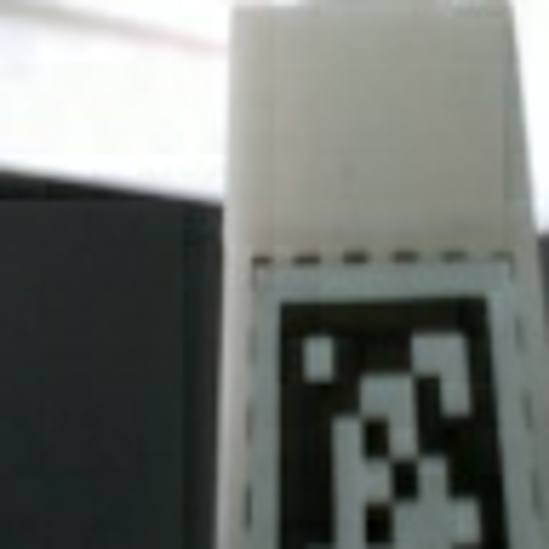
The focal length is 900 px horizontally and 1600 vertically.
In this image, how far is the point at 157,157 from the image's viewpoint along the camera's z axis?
0.542ft

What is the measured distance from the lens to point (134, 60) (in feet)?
0.518

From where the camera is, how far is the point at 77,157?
0.540 ft

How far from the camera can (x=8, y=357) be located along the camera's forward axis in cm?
23.6

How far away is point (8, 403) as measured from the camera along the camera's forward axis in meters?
0.244

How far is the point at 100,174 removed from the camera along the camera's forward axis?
16.6cm

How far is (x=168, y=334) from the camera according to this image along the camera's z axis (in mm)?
233

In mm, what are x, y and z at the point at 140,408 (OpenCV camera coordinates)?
(-36, 21, 246)

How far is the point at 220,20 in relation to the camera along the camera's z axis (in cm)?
15.6

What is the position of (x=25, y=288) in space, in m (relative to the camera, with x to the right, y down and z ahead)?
(-0.061, 0.002, 0.225)

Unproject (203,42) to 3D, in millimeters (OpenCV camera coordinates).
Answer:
(-12, -22, 157)

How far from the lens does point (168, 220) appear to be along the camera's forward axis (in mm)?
216
